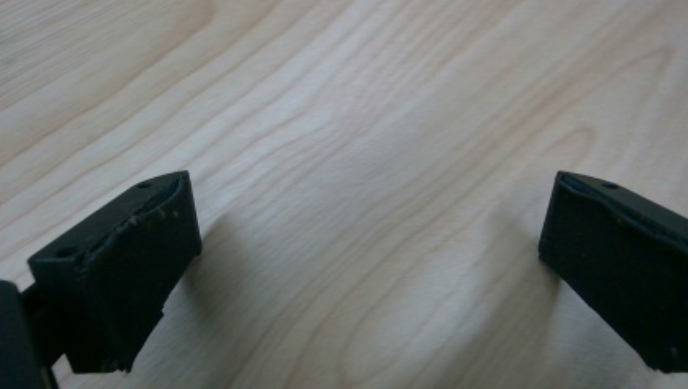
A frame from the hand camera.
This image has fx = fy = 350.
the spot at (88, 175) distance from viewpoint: 4.6 inches
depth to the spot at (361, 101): 5.0 inches
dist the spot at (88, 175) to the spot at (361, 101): 3.8 inches
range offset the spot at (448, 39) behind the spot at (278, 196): 0.9 inches
